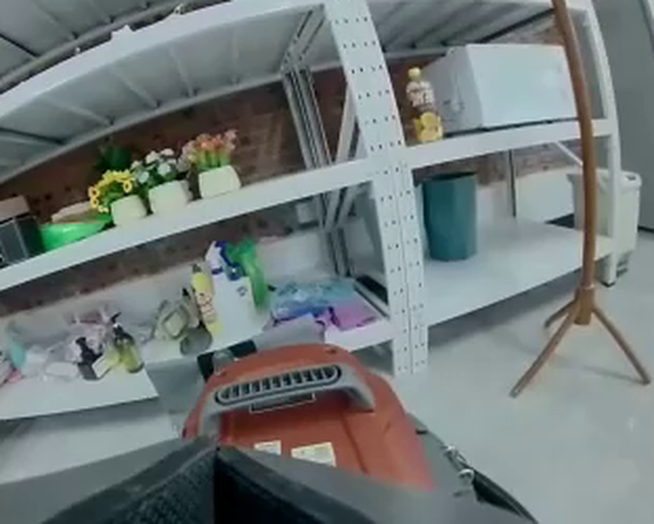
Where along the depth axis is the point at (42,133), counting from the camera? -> about 810mm
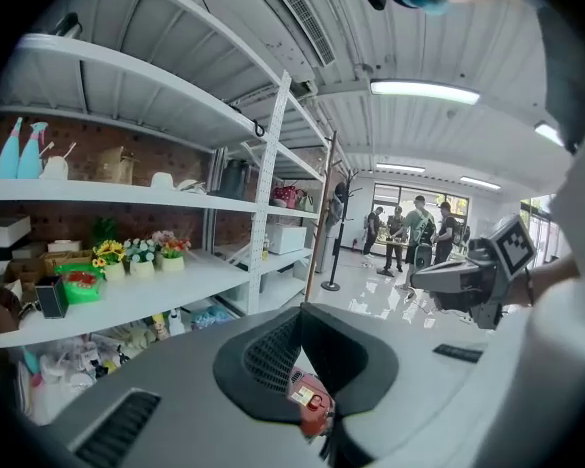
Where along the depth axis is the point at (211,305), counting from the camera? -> about 1101mm
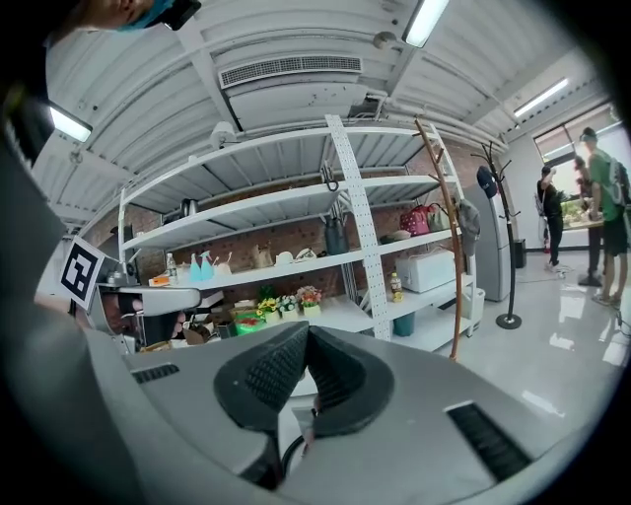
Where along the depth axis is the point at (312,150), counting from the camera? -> about 1047mm
